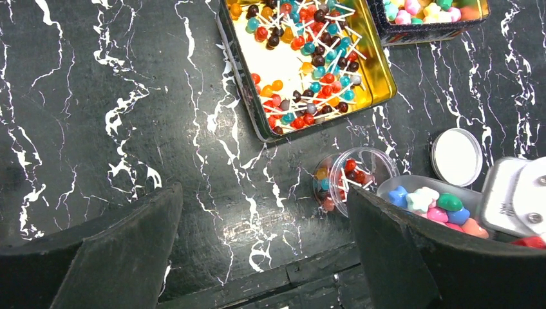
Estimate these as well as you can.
<question>Should the jaws be shifted right to match up with the square gold metal tin located at (378,80)?</question>
<answer>yes</answer>
<question>Should the jaws be shifted right to match up with the round white lid located at (456,152)?</question>
<answer>yes</answer>
<question>Should the jaws be shifted right to match up with the jar?</question>
<answer>yes</answer>
<question>How much farther forward along the gripper's pointing direction is the square gold metal tin located at (378,80) than the fingertips?</question>
<answer>About 21.5 cm.</answer>
